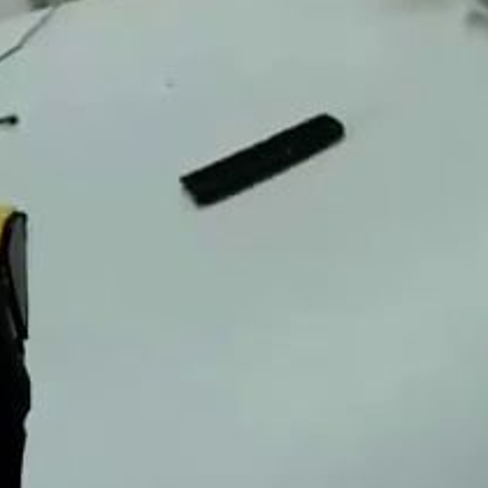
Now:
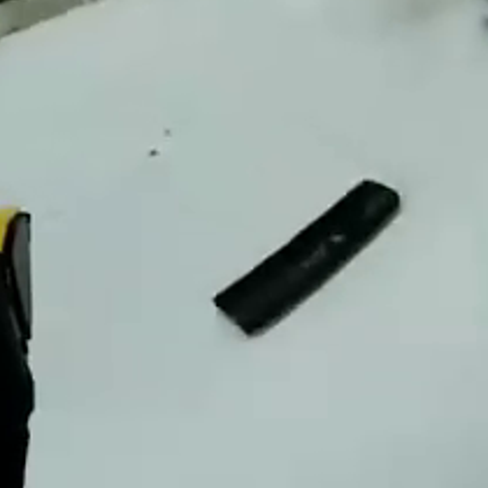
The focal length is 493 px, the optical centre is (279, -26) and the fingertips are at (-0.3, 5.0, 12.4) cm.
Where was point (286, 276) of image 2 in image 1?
[242, 168]
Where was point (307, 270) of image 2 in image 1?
[261, 166]
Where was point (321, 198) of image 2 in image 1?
[289, 125]
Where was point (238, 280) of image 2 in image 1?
[202, 168]
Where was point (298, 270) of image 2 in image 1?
[254, 165]
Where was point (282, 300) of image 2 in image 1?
[233, 184]
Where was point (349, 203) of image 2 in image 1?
[305, 127]
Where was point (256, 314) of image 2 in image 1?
[211, 190]
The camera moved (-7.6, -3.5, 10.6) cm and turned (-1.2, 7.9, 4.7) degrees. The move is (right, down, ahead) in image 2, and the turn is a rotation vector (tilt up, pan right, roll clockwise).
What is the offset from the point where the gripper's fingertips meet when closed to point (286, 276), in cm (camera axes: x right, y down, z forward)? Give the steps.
In image 1: (242, 168)
Lens distortion: too large to triangulate
Depth by eye ≈ 27.3 cm
Right of the camera ≈ 0.4 cm
Down from the camera ≈ 19.4 cm
From the fingertips = (right, down, depth) − fingertips = (0.4, 19.4, 27.3) − (-0.3, 5.0, 12.4) = (0.7, 14.4, 14.9) cm
Between the fingers? no
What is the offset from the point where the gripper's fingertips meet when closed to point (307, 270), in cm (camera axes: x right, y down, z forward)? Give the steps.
In image 1: (261, 166)
Lens distortion: too large to triangulate
Depth by eye ≈ 27.6 cm
Right of the camera ≈ 1.8 cm
Down from the camera ≈ 19.1 cm
From the fingertips = (right, down, depth) − fingertips = (1.8, 19.1, 27.6) − (-0.3, 5.0, 12.4) = (2.1, 14.1, 15.2) cm
Between the fingers? no
